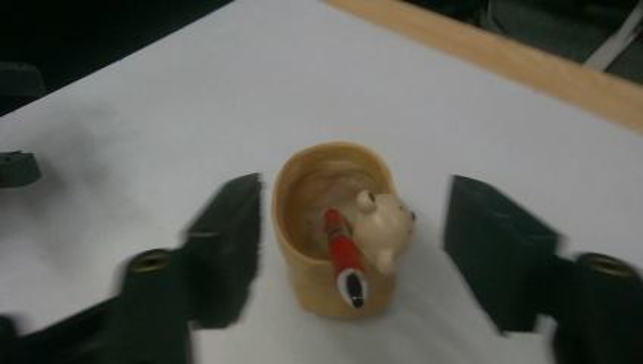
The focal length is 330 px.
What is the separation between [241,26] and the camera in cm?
43.9

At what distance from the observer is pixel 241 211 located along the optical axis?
0.079m

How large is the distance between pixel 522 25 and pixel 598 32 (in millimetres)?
301

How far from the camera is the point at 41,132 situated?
0.346 m

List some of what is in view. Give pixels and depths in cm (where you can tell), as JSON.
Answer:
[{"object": "cup", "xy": [341, 293]}, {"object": "red pen", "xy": [345, 252], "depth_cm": 13.2}]

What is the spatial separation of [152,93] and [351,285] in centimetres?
35.1

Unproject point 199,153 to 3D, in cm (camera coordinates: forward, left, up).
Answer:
(30.9, 11.4, 2.6)

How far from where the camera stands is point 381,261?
0.445ft

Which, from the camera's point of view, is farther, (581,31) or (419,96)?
(581,31)

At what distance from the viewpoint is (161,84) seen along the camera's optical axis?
37.8cm

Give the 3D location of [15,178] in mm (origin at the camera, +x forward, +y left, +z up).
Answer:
(206, 192, 2)

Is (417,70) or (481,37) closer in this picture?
(417,70)

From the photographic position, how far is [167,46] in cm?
42.8

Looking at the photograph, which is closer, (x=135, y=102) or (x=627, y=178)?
(x=627, y=178)

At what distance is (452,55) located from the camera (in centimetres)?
39.5

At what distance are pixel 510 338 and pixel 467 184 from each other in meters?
0.162

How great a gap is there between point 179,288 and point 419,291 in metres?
0.191

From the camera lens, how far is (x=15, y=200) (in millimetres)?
293
